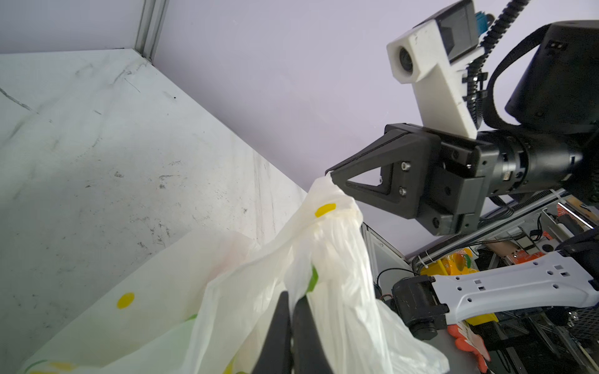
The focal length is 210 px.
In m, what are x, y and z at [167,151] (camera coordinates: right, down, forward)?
(-0.229, -0.055, 0.380)

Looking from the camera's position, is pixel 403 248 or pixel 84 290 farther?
pixel 403 248

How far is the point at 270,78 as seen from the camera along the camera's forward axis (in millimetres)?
530

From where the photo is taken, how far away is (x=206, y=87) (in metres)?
0.565

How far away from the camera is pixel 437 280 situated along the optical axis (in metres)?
0.362

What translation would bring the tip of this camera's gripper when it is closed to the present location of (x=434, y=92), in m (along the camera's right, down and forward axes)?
(0.109, -0.117, 0.068)

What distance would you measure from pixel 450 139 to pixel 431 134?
14 millimetres

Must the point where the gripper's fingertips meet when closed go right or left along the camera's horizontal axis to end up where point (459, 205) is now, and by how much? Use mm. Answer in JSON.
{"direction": "right", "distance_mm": 117}

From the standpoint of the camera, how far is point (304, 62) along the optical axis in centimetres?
50.0

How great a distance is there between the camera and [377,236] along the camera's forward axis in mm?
726

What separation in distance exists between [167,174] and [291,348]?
1.174ft

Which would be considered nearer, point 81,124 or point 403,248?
point 81,124

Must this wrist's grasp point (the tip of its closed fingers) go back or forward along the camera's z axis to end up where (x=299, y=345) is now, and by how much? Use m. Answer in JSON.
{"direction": "back", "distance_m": 0.029}

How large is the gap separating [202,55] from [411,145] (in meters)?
0.559

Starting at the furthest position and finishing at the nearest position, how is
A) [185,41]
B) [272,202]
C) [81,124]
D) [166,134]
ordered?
[185,41] > [272,202] > [166,134] > [81,124]

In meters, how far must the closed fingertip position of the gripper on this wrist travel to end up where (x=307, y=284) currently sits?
0.014

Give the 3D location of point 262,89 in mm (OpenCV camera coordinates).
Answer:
(-81, -229, 545)

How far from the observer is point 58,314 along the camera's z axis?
0.194 metres

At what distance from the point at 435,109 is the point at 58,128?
1.482 feet

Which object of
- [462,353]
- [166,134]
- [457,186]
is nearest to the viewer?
[457,186]

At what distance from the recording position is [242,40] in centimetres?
49.8

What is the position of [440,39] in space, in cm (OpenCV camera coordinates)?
(9.7, -9.0, 13.9)

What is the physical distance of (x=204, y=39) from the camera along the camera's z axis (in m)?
0.509

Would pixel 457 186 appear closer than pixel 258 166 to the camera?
Yes

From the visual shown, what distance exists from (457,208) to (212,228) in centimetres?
32.2

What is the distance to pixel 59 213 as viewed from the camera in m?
0.236

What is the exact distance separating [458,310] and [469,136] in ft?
1.035
